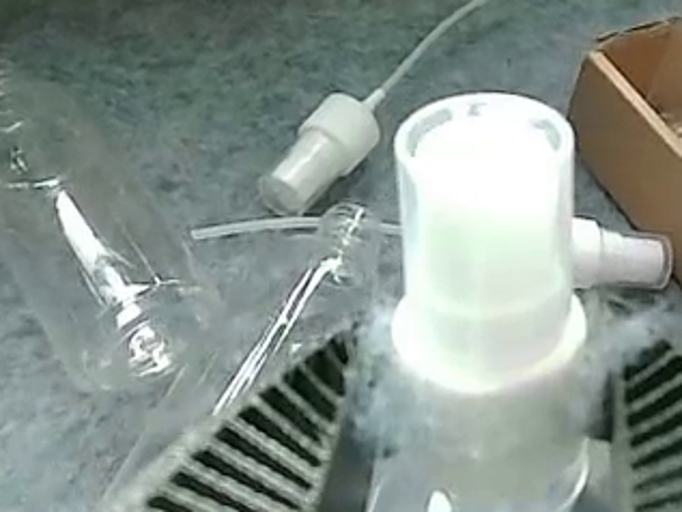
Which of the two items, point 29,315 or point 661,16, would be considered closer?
point 29,315

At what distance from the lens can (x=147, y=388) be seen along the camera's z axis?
0.278m

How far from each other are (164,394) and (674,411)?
19.4cm

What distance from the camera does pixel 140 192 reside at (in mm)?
319

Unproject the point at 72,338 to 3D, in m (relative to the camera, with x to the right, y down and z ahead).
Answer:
(-0.075, 0.023, 0.285)

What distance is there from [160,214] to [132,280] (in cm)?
2.7

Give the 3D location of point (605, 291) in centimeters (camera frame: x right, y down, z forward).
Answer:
(8.6, 1.2, 31.1)

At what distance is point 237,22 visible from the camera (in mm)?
376

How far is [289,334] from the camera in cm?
29.1

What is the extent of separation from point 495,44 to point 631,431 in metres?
0.303

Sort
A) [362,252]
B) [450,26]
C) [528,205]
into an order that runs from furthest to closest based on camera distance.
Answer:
1. [450,26]
2. [362,252]
3. [528,205]

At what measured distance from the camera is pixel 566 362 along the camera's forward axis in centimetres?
10.6

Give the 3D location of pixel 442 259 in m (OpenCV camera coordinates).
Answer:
(0.010, 0.000, 0.099)

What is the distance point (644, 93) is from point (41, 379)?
22.6cm

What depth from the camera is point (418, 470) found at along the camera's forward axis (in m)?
0.115

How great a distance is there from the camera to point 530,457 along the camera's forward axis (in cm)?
11.4

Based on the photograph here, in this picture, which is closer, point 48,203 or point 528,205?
point 528,205

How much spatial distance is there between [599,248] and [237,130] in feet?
0.430

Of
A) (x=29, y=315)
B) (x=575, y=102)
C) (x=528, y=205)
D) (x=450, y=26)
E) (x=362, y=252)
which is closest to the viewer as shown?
(x=528, y=205)

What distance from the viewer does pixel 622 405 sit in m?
0.105

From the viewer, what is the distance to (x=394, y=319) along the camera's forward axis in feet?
0.363

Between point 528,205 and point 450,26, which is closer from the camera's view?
point 528,205

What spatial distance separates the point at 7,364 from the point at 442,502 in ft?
0.623
